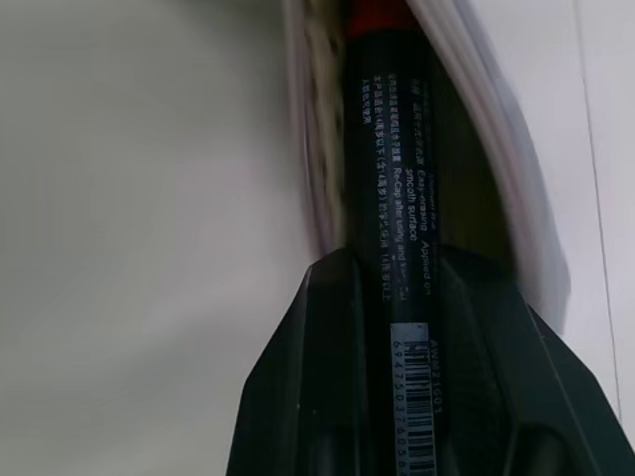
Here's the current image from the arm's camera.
Let me know the depth of the spot at (382,424). A rough figure will do. Spell it out.
=> three inches
From where this photo was taken, how far away is the red marker? A rough figure will do. Spell it out. Answer "can't see it" if you can't see it.
=> four inches
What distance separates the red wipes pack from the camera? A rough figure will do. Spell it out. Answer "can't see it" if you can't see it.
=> can't see it
